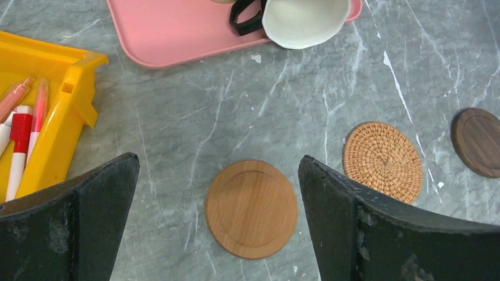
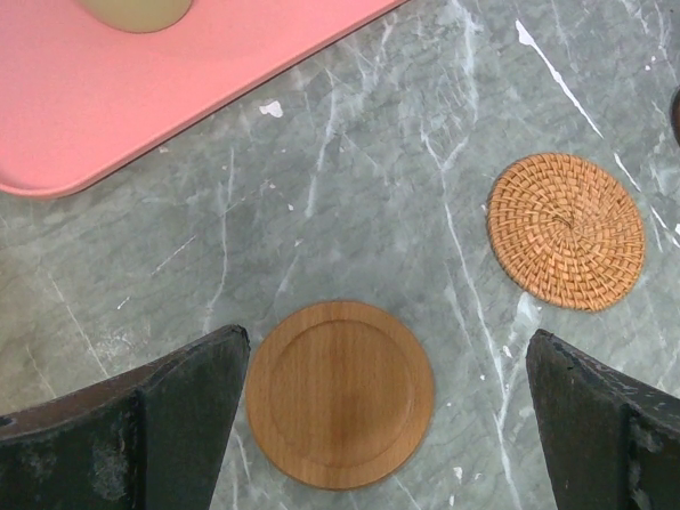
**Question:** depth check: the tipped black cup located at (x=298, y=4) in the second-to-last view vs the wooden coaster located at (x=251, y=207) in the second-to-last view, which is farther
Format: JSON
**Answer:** {"estimate": "tipped black cup"}

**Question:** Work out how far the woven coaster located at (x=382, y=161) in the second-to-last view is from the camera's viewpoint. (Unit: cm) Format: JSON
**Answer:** {"estimate_cm": 31.4}

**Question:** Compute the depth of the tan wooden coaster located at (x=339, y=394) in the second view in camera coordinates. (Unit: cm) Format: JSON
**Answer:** {"estimate_cm": 23.8}

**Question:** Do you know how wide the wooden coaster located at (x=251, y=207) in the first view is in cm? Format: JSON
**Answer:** {"estimate_cm": 9.0}

